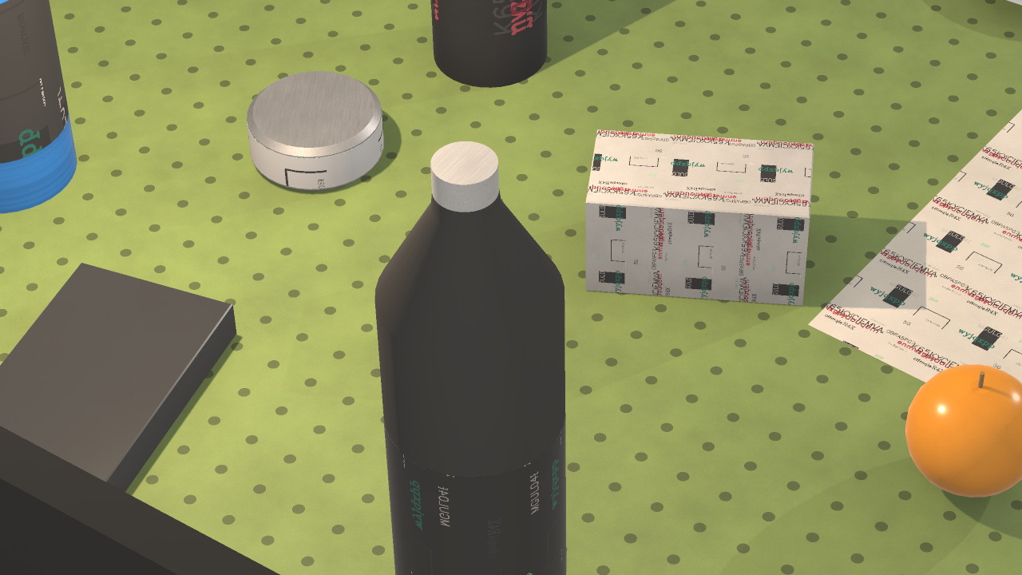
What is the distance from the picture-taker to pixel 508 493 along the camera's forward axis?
1.197m

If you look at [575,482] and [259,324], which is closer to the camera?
[575,482]

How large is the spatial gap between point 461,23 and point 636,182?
21.4cm

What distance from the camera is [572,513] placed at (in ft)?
4.513

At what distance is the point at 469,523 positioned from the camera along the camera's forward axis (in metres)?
1.207

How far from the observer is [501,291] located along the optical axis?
3.701 feet

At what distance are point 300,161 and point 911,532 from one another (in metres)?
0.451

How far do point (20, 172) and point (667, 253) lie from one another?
1.325 feet

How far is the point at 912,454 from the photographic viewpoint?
1365 millimetres

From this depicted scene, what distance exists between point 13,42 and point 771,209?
1.501 feet

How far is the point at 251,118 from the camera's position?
157.8cm

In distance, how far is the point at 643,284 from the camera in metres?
1.497

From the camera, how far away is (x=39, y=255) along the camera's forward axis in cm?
153.9

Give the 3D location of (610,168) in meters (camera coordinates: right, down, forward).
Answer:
(0.058, -0.070, 1.479)

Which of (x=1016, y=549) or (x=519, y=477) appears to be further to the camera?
(x=1016, y=549)

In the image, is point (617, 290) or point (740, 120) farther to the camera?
point (740, 120)

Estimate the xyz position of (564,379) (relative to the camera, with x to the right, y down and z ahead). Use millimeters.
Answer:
(25, 44, 1194)
